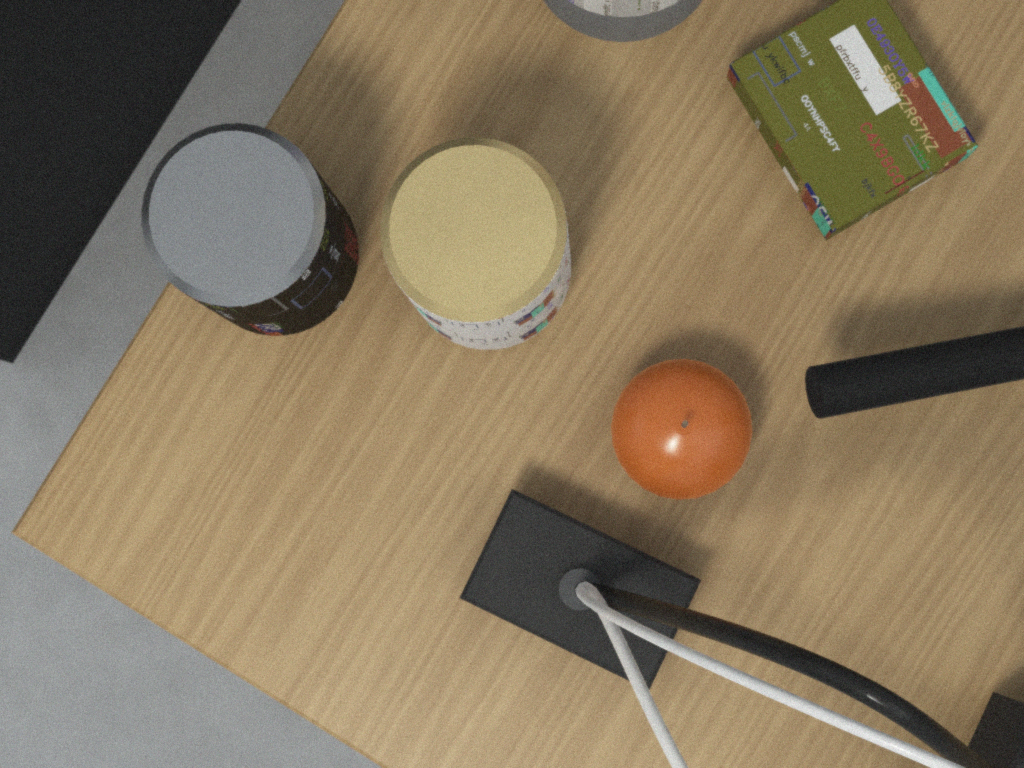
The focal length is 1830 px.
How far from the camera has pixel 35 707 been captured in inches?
67.96

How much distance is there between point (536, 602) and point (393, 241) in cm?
17.1

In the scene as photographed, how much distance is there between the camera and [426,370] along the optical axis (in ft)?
2.712

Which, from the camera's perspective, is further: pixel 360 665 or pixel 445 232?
pixel 360 665

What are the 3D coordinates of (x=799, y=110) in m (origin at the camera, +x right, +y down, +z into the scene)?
(0.126, -0.120, 0.803)

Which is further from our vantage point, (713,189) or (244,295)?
(713,189)

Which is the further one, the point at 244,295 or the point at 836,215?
the point at 836,215

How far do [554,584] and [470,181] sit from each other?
0.180 metres

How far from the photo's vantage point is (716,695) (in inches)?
31.80

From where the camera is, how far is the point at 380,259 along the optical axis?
832 millimetres

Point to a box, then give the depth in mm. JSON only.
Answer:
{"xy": [850, 111], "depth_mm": 802}

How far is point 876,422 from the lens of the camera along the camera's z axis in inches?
32.09

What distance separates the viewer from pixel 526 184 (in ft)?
2.363

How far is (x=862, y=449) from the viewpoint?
814mm

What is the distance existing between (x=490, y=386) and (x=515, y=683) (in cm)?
13.3

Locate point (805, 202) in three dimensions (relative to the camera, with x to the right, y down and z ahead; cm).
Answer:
(13.1, -8.1, 81.9)

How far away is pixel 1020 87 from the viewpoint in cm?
82.5

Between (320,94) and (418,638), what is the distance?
0.826 feet
